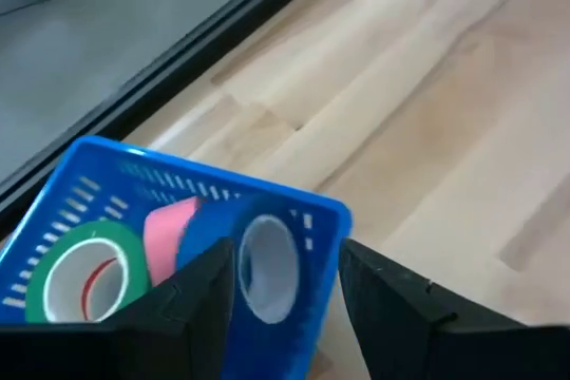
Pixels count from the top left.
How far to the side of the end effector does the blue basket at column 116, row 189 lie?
9.9cm left.
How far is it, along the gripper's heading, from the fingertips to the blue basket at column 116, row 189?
10.8cm.
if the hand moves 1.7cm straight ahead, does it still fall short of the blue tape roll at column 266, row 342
Yes.
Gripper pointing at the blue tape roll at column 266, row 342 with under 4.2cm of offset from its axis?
No.
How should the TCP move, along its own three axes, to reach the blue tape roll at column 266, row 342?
0.5cm left, then 6.6cm down, then 3.0cm forward.
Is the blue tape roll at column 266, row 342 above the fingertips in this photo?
No.
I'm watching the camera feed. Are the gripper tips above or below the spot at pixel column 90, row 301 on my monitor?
Above.
